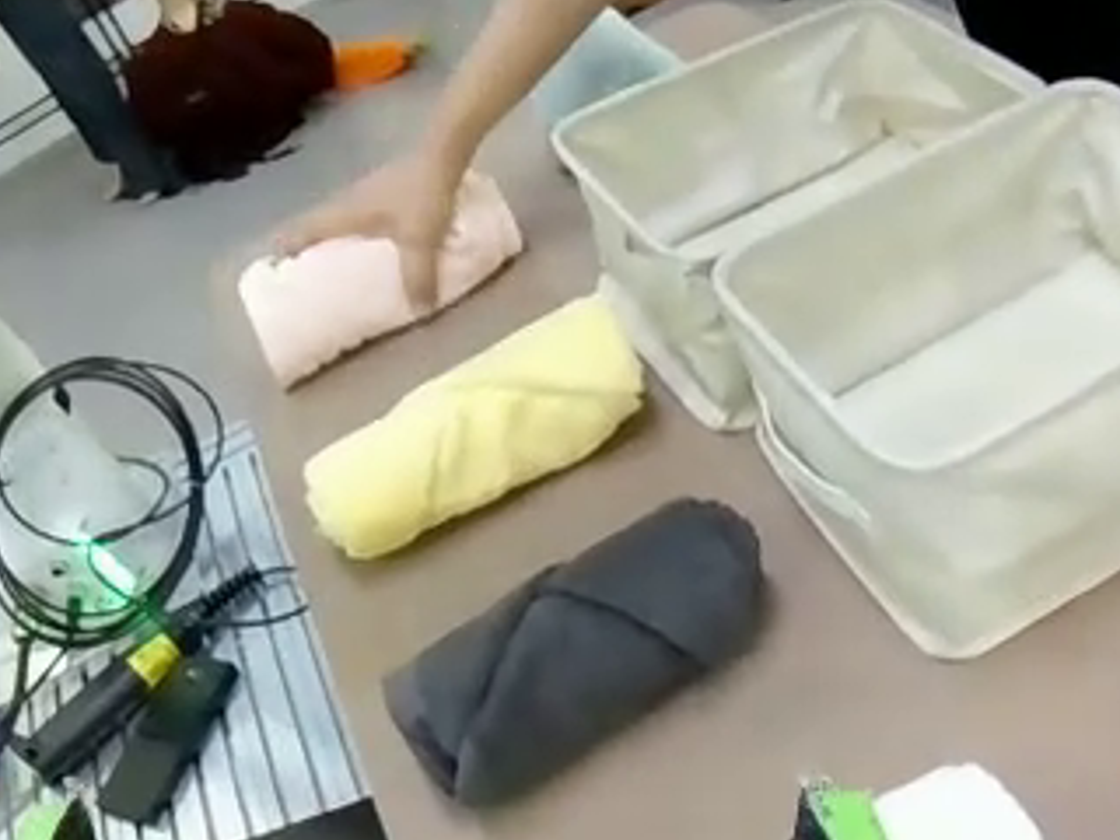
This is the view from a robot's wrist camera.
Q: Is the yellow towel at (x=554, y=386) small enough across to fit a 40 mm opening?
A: No
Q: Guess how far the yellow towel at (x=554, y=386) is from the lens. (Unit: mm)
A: 775 mm, roughly.
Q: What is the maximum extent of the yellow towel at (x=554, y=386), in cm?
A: Roughly 22.2 cm.
